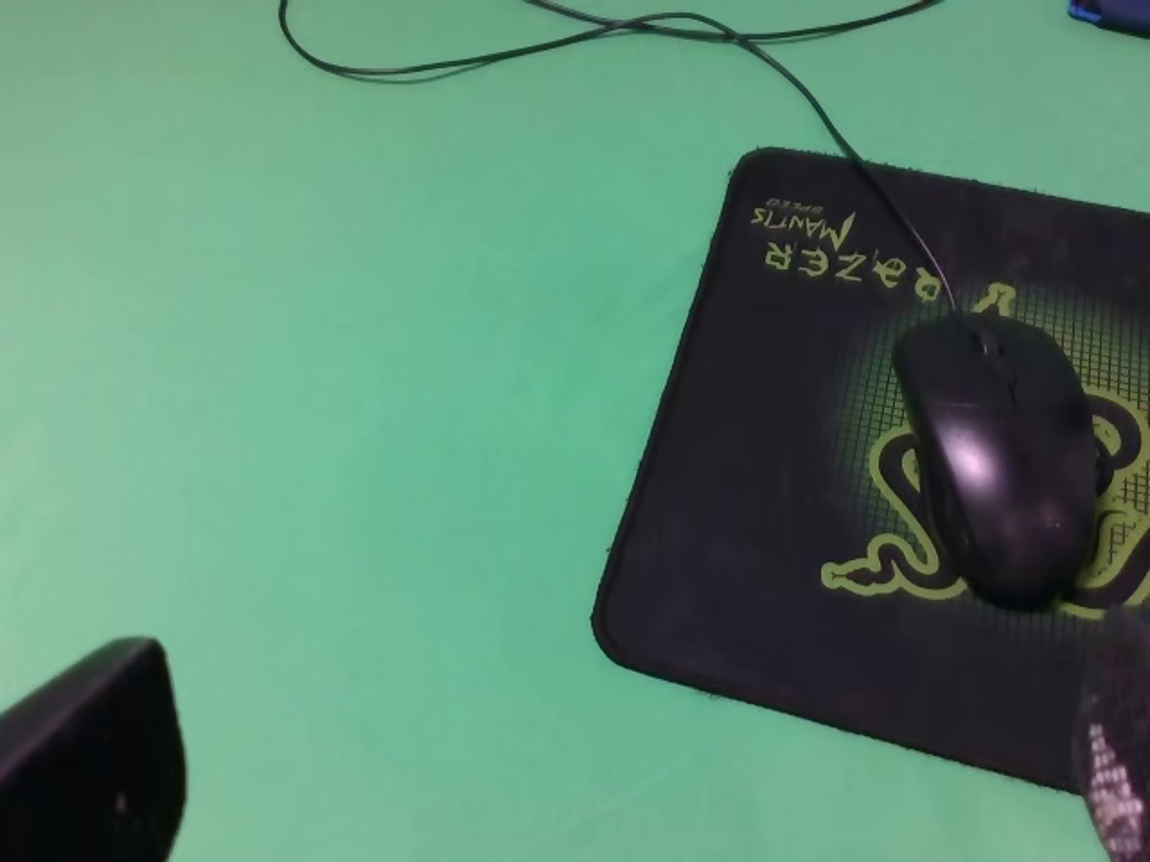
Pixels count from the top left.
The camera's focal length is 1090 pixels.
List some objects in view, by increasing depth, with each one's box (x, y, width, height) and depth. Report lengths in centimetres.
- black computer mouse: [893, 314, 203, 295]; 36.8 cm
- black mouse pad: [593, 151, 557, 637]; 38.1 cm

